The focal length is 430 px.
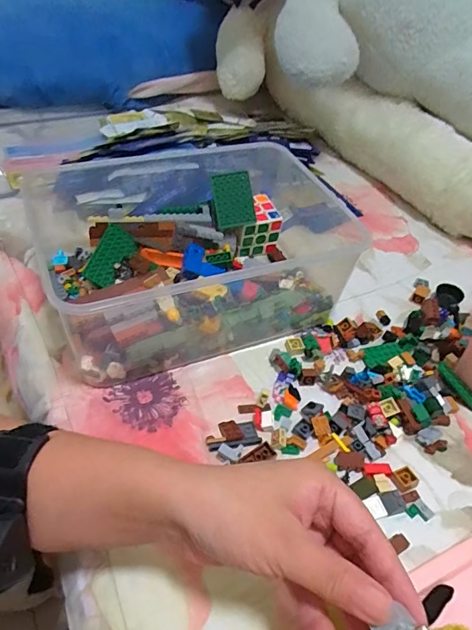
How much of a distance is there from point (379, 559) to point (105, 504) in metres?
0.152

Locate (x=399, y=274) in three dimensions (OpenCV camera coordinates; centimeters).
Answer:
(22.0, -5.5, 58.6)

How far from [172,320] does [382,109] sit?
1.676 ft

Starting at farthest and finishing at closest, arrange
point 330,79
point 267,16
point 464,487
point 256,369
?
point 267,16, point 330,79, point 256,369, point 464,487

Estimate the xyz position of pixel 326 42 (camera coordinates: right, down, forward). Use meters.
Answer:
(0.131, -0.395, 0.631)

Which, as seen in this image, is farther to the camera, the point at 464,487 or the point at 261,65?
the point at 261,65

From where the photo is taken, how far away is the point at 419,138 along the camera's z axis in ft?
2.109

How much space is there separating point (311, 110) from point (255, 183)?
0.692 ft

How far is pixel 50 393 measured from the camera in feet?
1.333

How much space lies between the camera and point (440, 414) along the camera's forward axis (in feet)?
1.368

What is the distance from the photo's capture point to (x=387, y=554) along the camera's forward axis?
224 millimetres

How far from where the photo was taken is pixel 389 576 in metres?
0.219

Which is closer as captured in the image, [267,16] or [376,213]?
[376,213]

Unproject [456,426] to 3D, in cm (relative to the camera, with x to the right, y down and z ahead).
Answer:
(21.3, 10.8, 42.1)

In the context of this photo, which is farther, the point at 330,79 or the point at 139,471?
the point at 330,79

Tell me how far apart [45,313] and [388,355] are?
375mm

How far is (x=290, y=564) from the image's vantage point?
21.5 cm

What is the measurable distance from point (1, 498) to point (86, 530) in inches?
2.13

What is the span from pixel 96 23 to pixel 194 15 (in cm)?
19.9

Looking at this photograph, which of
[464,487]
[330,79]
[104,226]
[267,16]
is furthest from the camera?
[267,16]

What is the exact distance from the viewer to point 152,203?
0.570m

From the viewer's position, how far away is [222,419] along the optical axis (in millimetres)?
403

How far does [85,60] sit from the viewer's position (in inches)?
34.52
